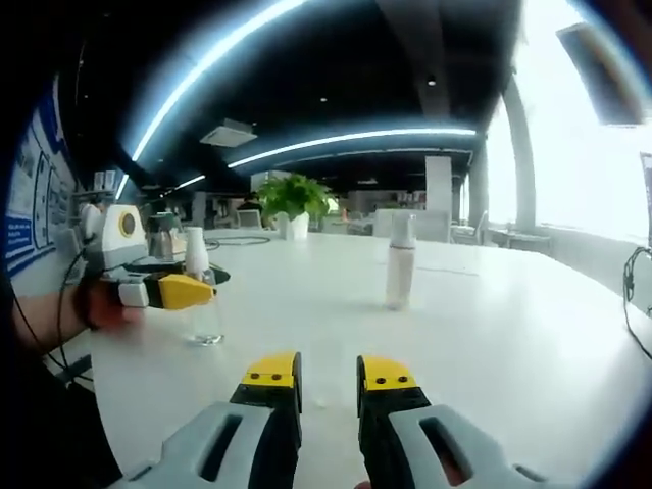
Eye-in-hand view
Looking at this photo, what's the depth of the spot at (399, 293)? Round it. Spell it out. Twenty-six centimetres.
Report the depth value at the spot at (237, 349). Round it. Spell it out. Seventeen centimetres.
The spot at (383, 399) vs the spot at (472, 151), which is nearer the lens? The spot at (383, 399).
The spot at (497, 140) or the spot at (484, 150): which one is nearer the camera? The spot at (497, 140).
Judging from the image, how far is the spot at (383, 399) from the spot at (475, 129)? Round it. Spell it out. Four hundred sixty-five centimetres.
In this image, is the spot at (475, 129) over 700 centimetres away from the camera? Nope.
